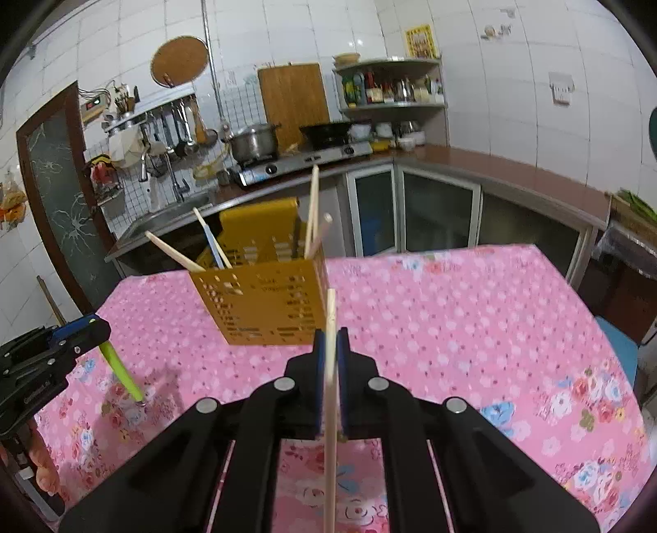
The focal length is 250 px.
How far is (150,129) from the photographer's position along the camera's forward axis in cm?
103.8

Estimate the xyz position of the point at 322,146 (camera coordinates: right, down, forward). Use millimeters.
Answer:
(-33, -674, 1277)

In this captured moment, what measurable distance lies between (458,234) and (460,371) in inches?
40.28

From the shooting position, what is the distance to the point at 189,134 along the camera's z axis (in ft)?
3.70

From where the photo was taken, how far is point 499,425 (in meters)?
0.18

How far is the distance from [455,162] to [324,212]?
71.2 cm

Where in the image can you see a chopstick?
[329,369]

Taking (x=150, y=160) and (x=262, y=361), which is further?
(x=150, y=160)

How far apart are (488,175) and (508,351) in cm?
85.0

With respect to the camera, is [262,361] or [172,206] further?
[172,206]

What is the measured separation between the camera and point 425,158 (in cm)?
115.4

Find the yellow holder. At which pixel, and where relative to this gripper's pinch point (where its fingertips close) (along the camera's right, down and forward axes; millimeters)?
(263, 304), offset (-77, 3, 155)

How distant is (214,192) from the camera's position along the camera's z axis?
47.94 inches

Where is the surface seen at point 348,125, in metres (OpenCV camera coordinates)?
(0.110, -0.801, 1.244)

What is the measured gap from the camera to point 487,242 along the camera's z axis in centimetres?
96.9

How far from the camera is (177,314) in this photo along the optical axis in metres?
0.40

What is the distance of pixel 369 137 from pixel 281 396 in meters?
1.75

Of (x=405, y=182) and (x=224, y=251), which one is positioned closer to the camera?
(x=224, y=251)

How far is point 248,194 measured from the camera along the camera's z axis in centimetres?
101.7
